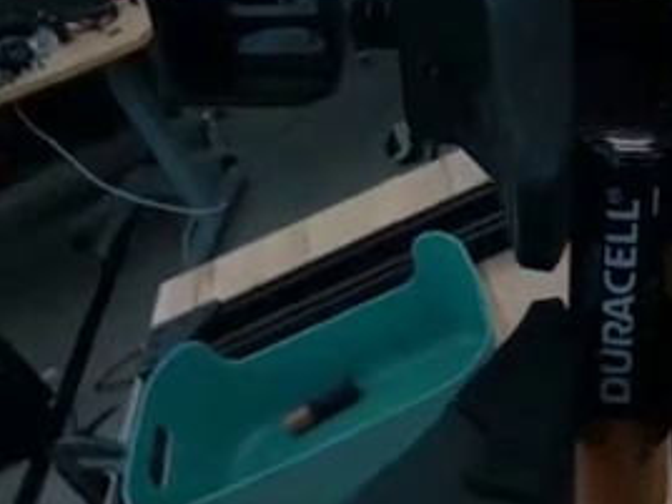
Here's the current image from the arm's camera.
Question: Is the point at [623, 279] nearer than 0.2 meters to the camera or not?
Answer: Yes.

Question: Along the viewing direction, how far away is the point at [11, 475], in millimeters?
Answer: About 2326 millimeters from the camera.

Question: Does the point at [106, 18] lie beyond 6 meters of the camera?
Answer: No.

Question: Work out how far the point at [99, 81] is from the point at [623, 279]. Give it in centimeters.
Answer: Just about 305.3 centimeters.

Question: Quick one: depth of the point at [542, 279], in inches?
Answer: Close to 21.3 inches.

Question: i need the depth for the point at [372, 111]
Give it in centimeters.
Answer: Looks like 318.2 centimeters.

